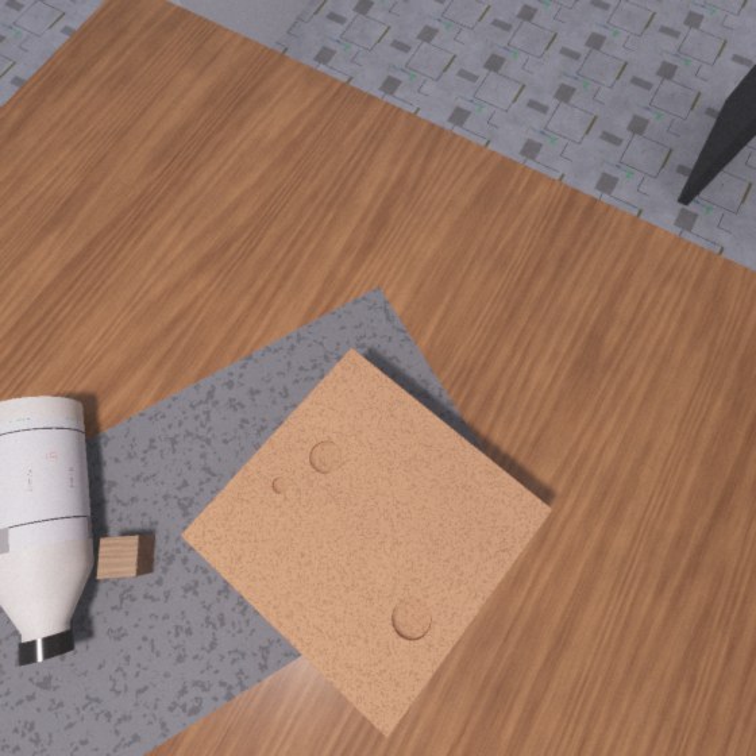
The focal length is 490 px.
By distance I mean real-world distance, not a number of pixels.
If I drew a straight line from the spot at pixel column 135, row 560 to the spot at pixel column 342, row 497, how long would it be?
0.151 m

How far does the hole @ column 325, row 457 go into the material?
0.005 m

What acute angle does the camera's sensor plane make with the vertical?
74°

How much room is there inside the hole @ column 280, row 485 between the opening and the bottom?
0.004 m

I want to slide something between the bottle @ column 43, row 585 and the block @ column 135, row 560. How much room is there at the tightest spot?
0.005 m

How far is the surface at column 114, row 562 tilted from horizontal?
0°

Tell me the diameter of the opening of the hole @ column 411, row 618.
0.024 m

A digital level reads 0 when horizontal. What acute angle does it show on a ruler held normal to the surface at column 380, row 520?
90°

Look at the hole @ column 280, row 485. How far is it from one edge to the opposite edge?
0.010 m

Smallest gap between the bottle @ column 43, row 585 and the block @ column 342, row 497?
0.074 m

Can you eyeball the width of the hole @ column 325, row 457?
0.021 m

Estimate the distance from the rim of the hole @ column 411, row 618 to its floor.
0.005 m

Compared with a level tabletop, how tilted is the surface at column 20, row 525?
12°

